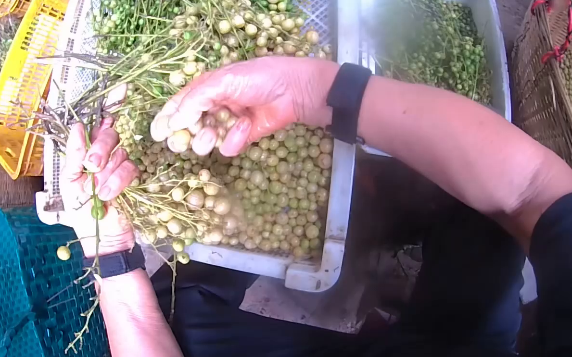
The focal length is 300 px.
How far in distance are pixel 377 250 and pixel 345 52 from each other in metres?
0.481

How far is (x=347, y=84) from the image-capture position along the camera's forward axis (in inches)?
8.51

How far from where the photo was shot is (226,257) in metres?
0.364

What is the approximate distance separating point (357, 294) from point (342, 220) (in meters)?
0.412

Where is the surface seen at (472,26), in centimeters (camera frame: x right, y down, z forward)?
(38.2, -31.7, 45.3)

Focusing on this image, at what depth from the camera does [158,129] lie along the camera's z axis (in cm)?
23.6

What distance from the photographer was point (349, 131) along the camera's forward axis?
0.774 ft

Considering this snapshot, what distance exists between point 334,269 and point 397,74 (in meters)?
0.355

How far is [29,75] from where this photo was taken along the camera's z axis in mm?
717

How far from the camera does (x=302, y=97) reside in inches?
9.35

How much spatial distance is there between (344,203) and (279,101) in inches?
5.69

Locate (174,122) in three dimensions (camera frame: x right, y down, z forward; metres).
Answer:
(-0.089, -0.047, 0.226)

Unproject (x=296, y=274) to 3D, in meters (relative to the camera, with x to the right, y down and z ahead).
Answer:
(0.013, 0.107, 0.320)

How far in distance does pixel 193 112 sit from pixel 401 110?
6.27 inches

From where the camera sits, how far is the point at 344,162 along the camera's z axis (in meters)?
0.325

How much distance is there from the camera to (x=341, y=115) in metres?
0.228

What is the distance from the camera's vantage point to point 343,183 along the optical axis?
0.328 metres

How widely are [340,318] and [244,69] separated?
637mm
